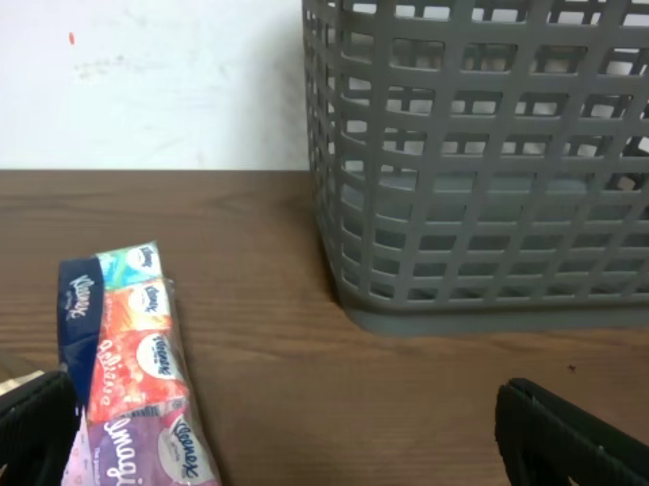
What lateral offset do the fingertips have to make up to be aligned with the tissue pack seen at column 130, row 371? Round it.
3 inches left

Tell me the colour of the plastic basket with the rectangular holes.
The plastic basket is grey.

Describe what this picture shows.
A plastic basket with rectangular holes and a colourful Kleenex pack sit on a brown wood-grain surface in front of a white background, with black gripper fingers at the lower edges.

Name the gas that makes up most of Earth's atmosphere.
Nitrogen makes up most of Earth's atmosphere.

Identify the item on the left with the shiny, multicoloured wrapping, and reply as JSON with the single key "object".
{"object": "tissue pack"}

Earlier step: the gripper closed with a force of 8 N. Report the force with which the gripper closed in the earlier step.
The gripper closed with a force of 8 N.

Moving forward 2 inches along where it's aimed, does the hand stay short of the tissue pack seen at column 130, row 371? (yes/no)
yes

